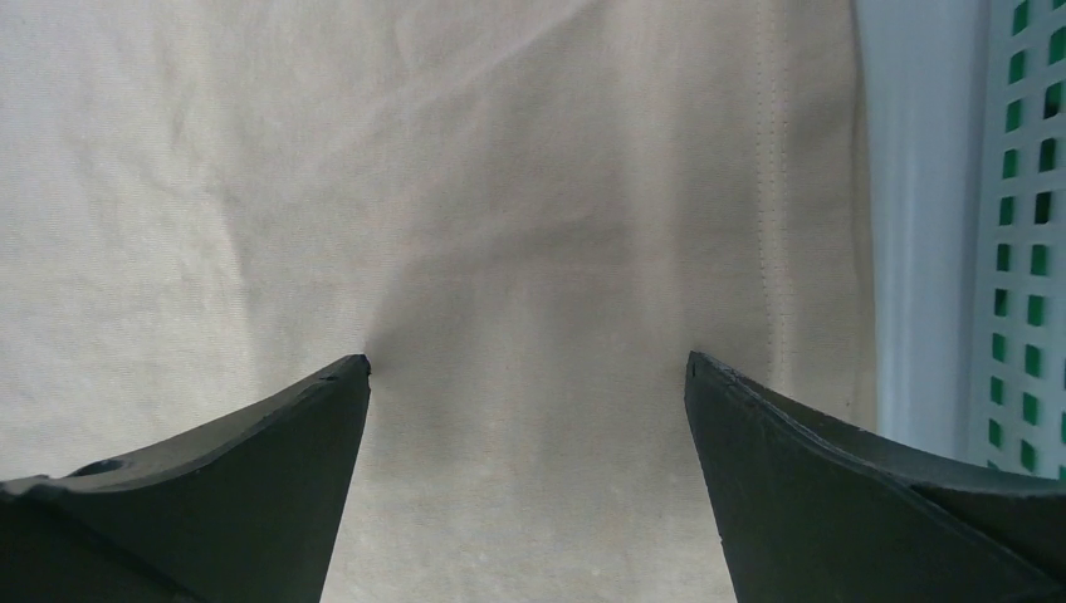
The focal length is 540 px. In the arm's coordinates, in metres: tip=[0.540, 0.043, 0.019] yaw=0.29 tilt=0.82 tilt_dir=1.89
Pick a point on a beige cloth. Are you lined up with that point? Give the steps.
Beige cloth: pixel (519, 194)
Where the gripper would land, going straight down: (527, 361)
Offset right in the picture ~ -0.002 m
Offset up in the picture ~ 0.047 m
Picture right, in the arm's axes = (cos(yaw), sin(yaw)) = (cos(0.29), sin(0.29)) = (0.958, 0.286)
Picture up, in the arm's axes = (-sin(yaw), cos(yaw)) = (-0.286, 0.958)
Move = offset right * picture right + offset up * picture up = -0.002 * (0.958, 0.286) + 0.047 * (-0.286, 0.958) = (-0.015, 0.044) m
Target = tip + move = (0.540, 0.043) + (-0.015, 0.044) = (0.525, 0.087) m
Length of the move = sqrt((-0.015)**2 + 0.044**2) = 0.046 m
Lined up (within 0.02 m)? 0.046 >= 0.02, so no
